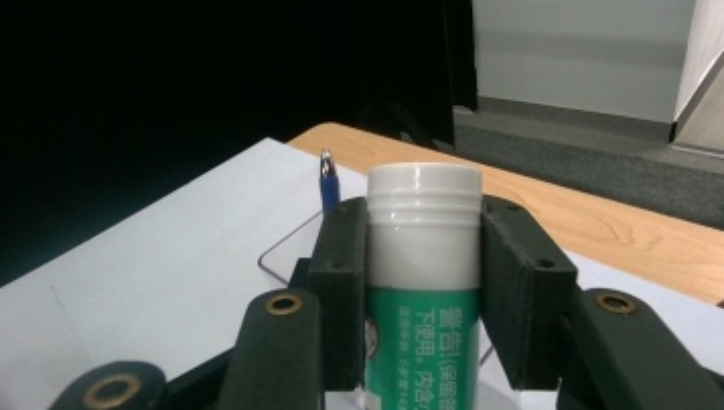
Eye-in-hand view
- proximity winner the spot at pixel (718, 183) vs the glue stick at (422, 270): The glue stick at (422, 270)
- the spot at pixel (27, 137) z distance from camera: 76.6 cm
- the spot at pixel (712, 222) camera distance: 114.1 cm
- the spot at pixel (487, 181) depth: 45.5 cm
